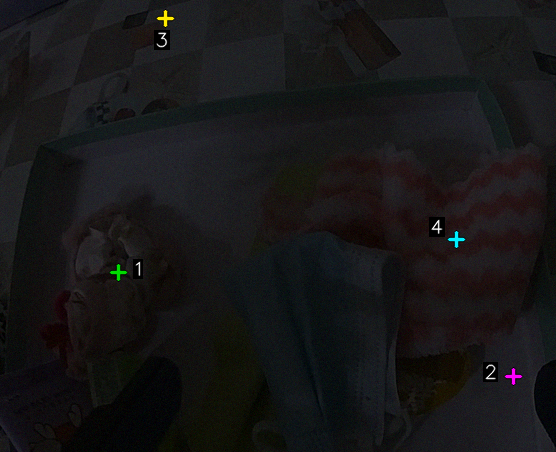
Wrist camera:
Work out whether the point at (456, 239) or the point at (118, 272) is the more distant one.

point at (118, 272)

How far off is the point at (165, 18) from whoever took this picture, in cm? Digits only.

32.6

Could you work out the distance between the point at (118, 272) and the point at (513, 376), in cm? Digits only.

20.5

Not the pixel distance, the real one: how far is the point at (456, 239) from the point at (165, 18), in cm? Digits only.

30.0

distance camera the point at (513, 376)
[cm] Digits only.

17.7

